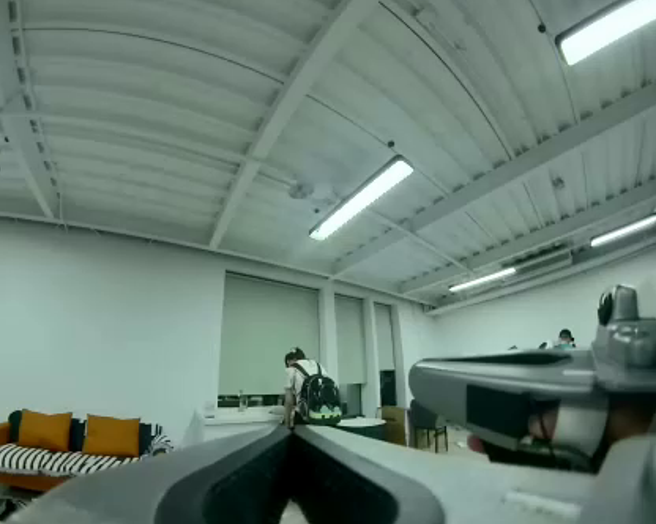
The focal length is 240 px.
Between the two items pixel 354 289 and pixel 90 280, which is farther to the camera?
pixel 354 289

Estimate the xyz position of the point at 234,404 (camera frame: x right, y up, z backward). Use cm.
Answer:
(-103.5, -161.2, -223.3)

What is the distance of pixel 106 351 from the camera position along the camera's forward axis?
157.6 cm

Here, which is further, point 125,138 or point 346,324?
point 346,324

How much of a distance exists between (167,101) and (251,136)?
2.095 ft

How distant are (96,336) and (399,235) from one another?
3.48 m

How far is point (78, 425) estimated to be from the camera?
1075mm

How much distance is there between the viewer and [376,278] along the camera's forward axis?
414.3 cm

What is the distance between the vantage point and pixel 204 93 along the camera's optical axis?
1307 millimetres

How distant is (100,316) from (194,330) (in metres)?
1.02

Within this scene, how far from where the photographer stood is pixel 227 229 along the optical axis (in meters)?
2.64

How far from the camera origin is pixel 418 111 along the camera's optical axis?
1615 millimetres

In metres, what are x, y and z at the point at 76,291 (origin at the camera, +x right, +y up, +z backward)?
(-2.501, -0.179, -1.590)

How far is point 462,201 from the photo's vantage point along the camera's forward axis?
230.9 centimetres

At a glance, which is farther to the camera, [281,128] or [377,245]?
[377,245]

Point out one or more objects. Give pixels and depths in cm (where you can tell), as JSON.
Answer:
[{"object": "orange sofa", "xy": [65, 449]}, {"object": "backpack", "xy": [311, 389], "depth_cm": 169.7}]

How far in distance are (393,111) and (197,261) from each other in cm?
246.7

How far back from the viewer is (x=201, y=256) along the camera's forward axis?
2634 millimetres
